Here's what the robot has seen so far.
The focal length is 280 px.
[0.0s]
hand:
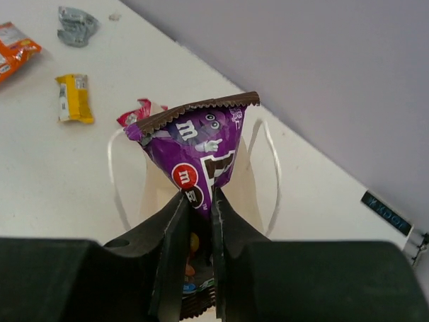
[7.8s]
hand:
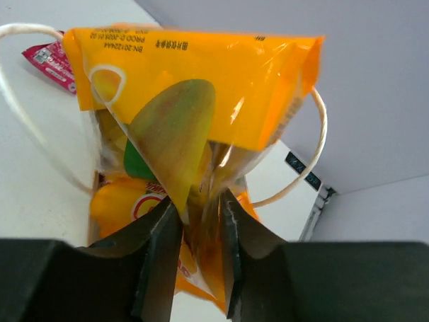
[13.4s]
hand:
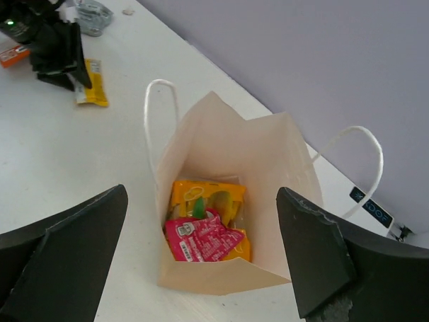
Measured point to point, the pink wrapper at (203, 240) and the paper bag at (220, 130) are six inches apart.
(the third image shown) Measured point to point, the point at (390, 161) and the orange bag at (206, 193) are fifteen inches apart.
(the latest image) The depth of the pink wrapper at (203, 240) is sixteen inches.
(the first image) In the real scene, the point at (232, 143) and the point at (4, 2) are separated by thirty-three inches, point to point.
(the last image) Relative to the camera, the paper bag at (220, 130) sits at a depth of fifteen inches.
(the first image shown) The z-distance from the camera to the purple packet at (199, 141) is five inches.
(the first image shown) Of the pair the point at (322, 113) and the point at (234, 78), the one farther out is the point at (234, 78).
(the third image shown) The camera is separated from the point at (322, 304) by four inches.
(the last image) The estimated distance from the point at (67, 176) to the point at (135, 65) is twelve inches.
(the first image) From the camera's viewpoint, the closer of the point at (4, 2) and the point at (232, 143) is the point at (232, 143).
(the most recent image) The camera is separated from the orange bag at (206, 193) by eighteen inches.
